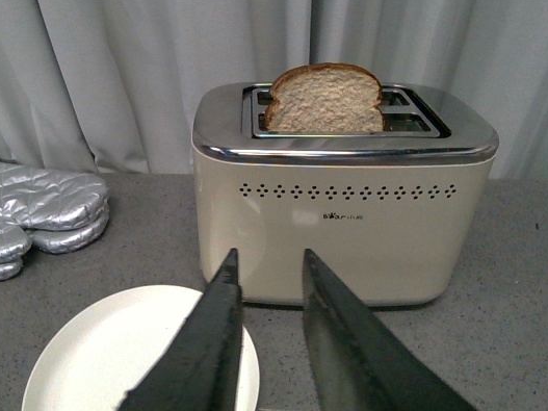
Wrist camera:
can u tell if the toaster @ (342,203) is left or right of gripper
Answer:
Right
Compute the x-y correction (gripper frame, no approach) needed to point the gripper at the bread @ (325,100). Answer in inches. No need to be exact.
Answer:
Right 3 inches; down 2 inches
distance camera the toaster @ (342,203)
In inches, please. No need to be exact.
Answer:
About 13 inches
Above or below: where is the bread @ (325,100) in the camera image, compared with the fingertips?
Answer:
Above
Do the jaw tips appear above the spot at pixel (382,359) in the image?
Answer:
Yes
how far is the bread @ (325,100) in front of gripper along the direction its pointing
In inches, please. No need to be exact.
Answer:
About 10 inches
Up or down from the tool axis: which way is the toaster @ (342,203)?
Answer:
Down
